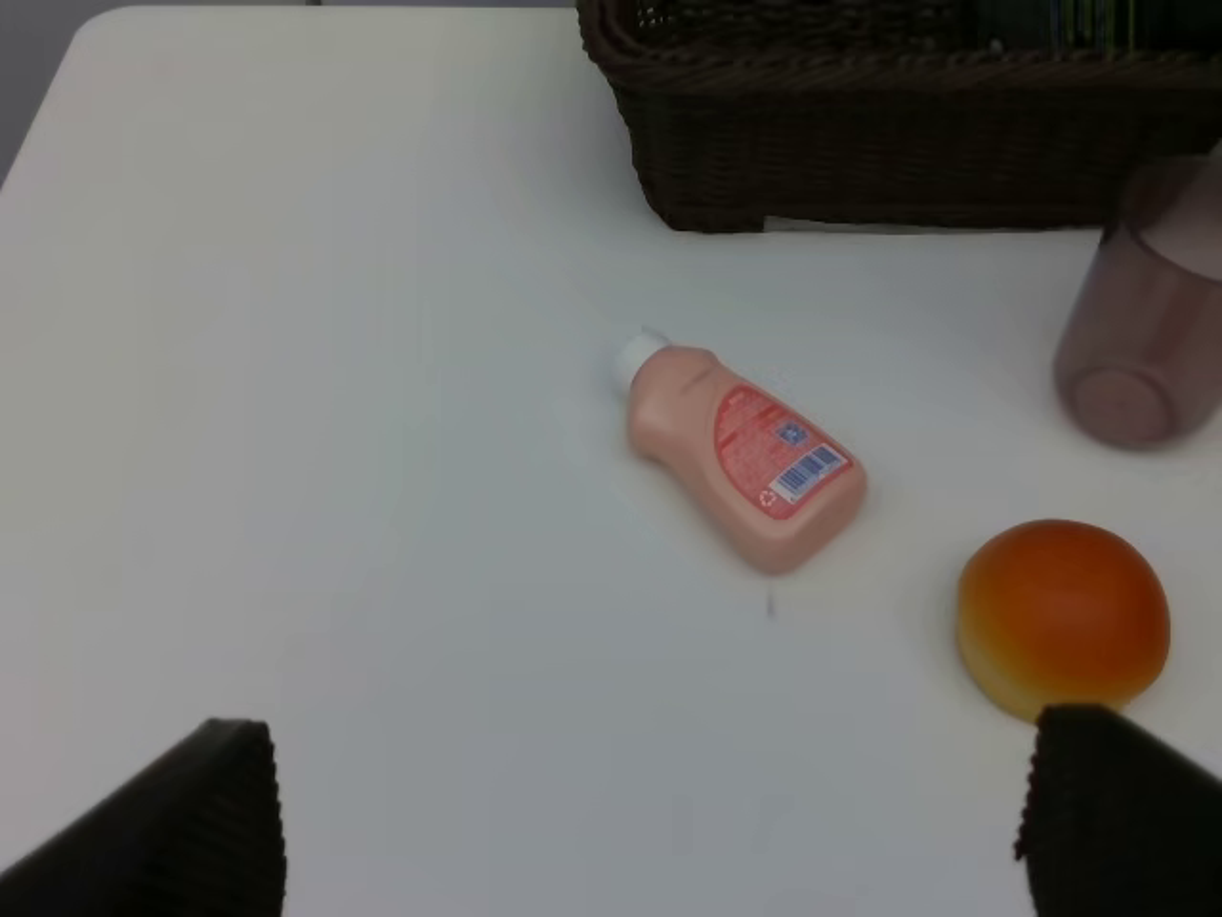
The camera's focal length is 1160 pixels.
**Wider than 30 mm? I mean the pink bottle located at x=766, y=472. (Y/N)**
Y

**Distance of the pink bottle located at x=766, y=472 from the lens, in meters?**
It's 0.410 m away.

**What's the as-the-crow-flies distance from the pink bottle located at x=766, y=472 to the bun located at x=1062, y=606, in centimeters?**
It comes to 10.5 cm.

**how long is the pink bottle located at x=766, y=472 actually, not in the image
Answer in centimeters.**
I make the pink bottle located at x=766, y=472 about 11.2 cm.

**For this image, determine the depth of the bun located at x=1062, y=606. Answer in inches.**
14.4 in or so.

